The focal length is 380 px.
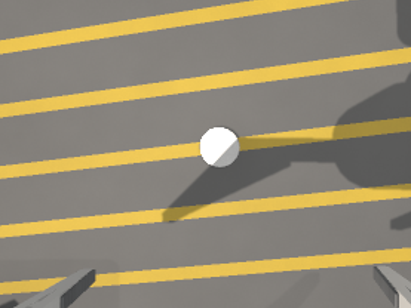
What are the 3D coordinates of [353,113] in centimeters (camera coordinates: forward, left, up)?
(15.7, -6.4, 1.8)

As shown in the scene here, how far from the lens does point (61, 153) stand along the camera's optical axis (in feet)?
0.628

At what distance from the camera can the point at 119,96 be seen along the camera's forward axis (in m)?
0.181

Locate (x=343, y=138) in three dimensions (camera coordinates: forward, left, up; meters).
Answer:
(0.160, -0.060, 0.007)

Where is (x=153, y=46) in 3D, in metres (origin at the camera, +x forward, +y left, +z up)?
(0.173, 0.023, 0.048)

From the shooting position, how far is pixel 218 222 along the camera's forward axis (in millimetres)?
179

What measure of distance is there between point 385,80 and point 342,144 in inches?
1.29

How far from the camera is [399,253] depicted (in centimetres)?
16.2

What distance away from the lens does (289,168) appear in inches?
6.59

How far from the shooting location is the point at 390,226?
0.528 feet

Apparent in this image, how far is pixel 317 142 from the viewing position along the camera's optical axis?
0.535ft

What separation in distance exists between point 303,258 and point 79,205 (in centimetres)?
10.9

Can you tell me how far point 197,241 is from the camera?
0.183 metres

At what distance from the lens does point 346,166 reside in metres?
0.162
